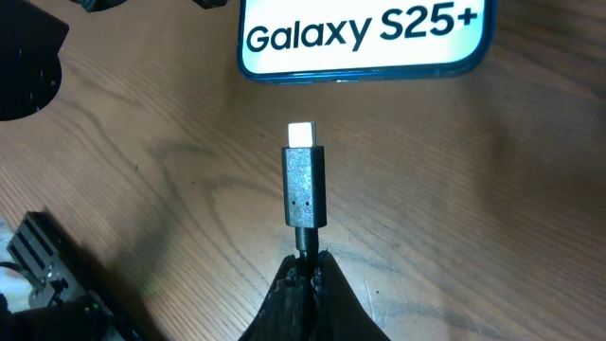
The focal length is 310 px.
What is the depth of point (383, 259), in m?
0.254
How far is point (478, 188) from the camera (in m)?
0.237
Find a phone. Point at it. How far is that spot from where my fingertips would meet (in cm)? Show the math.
Where the fingertips would meet: pixel (299, 281), depth ≈ 9.5 cm
Phone: pixel (310, 41), depth ≈ 9.3 cm
Forward = object depth − fingertip depth = 9.3 − 9.5 = -0.2 cm
Right of the fingertips ≈ 0.3 cm
Down from the fingertips ≈ -7.3 cm
Total distance = √(forward² + right² + down²) = √((-0.2)² + 0.3² + (-7.3)²) = 7.3 cm
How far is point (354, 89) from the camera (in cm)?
29.2
